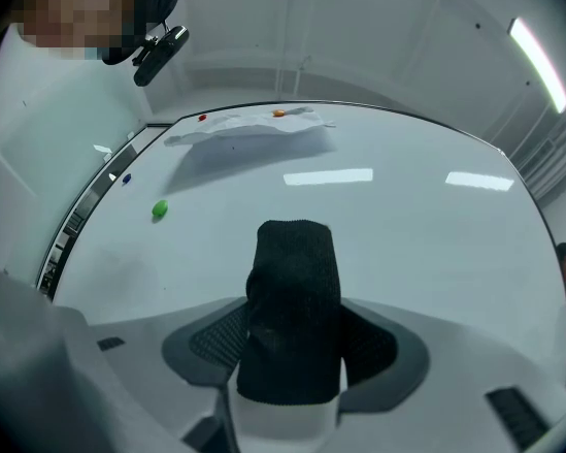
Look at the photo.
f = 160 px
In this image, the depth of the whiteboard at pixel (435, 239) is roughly 130 mm.
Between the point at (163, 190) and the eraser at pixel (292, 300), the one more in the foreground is the eraser at pixel (292, 300).
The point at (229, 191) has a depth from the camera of 213 mm.
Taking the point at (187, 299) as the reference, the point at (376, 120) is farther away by 145 mm.
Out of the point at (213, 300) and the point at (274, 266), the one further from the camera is the point at (213, 300).
